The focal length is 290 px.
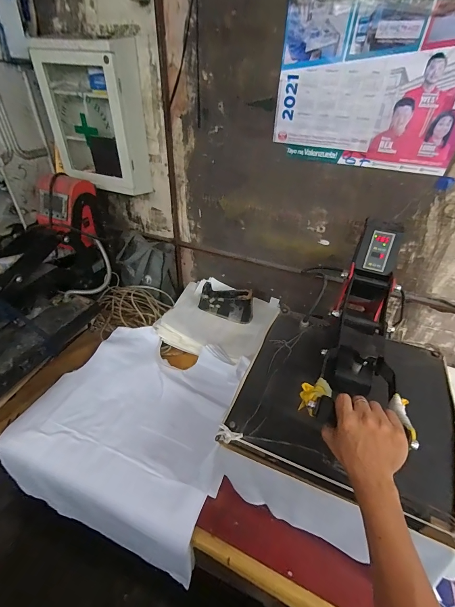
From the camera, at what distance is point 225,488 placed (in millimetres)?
669

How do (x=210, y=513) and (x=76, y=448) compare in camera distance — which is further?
(x=76, y=448)

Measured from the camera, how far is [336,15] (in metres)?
0.645

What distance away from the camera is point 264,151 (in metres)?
0.857

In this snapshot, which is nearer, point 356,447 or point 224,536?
point 356,447

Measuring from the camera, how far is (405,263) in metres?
0.881

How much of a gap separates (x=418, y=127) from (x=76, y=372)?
115.6cm

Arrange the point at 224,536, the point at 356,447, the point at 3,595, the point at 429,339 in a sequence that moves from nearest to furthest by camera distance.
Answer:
1. the point at 356,447
2. the point at 224,536
3. the point at 429,339
4. the point at 3,595

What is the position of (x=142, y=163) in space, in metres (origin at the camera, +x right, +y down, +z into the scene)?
(-0.287, -0.473, 0.971)

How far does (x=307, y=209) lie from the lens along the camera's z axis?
2.952 feet

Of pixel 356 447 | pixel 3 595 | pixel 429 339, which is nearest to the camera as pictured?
pixel 356 447

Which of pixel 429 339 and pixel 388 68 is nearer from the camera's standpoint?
pixel 388 68

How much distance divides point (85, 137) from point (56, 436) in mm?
886

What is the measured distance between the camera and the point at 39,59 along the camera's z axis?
0.809 meters

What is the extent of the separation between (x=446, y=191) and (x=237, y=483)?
899 mm

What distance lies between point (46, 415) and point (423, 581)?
0.848m

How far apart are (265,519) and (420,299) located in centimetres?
77.8

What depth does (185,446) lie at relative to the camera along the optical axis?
74.7cm

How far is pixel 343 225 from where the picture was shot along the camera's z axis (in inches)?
34.96

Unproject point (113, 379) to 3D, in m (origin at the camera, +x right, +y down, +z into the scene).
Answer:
(-0.343, 0.228, 0.864)

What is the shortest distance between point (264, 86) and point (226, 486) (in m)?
1.016

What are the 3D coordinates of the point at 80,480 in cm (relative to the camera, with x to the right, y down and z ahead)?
(-36.9, 44.5, 72.3)

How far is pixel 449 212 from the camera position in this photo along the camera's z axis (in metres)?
0.770
